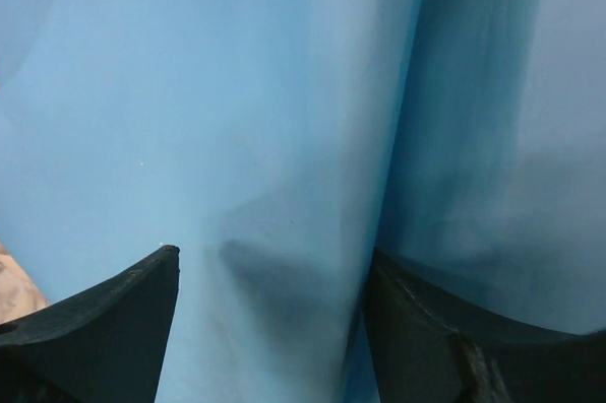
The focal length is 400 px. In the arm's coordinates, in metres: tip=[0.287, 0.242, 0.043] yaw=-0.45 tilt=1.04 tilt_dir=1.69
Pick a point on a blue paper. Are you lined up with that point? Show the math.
Blue paper: pixel (234, 71)
Spot straight below the gripper: (267, 255)
Gap right in the image ~ -0.007 m
Gap up in the image ~ 0.068 m
Image right, in the arm's axes = (cos(yaw), sin(yaw)) = (cos(-0.45), sin(-0.45)) = (0.900, -0.435)
Image up, in the arm's axes = (-sin(yaw), cos(yaw)) = (0.435, 0.900)
Move = gap right * image right + gap up * image up = -0.007 * (0.900, -0.435) + 0.068 * (0.435, 0.900) = (0.023, 0.064) m
Target = tip + move = (0.287, 0.242) + (0.023, 0.064) = (0.310, 0.306) m
Distance to move = sqrt(0.023**2 + 0.064**2) = 0.068 m
Lined up (within 0.02 m)? 0.068 >= 0.02, so no
